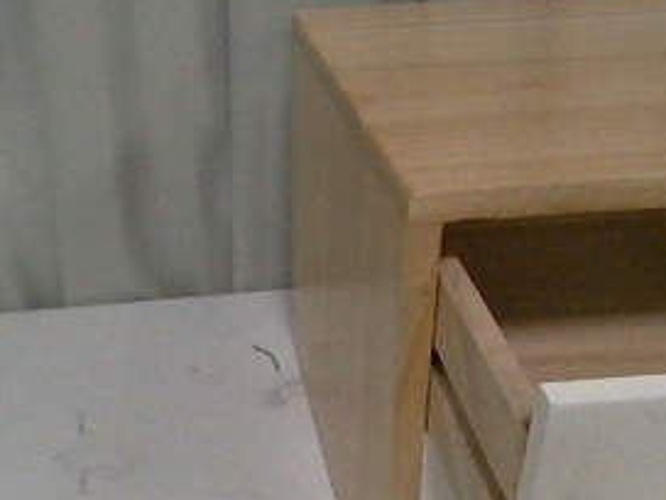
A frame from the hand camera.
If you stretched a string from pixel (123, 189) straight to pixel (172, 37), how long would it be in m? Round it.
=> 0.10 meters.
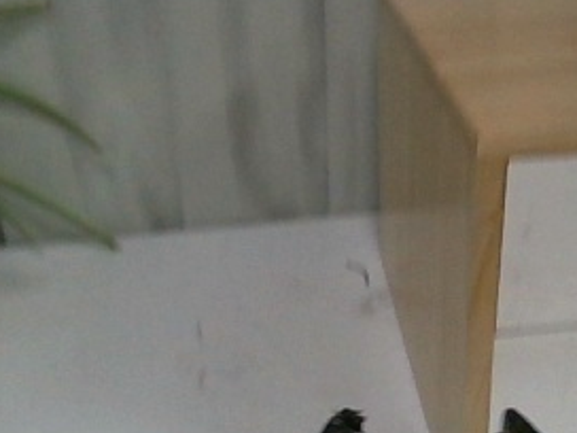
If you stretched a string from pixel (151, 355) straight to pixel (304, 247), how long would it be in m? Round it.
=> 0.16 meters.
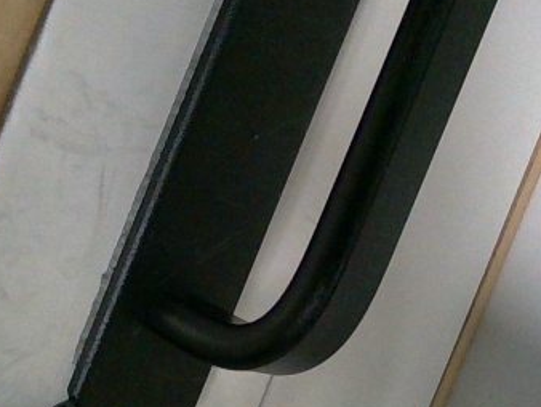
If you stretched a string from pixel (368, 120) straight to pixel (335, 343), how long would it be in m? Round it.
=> 0.03 meters.
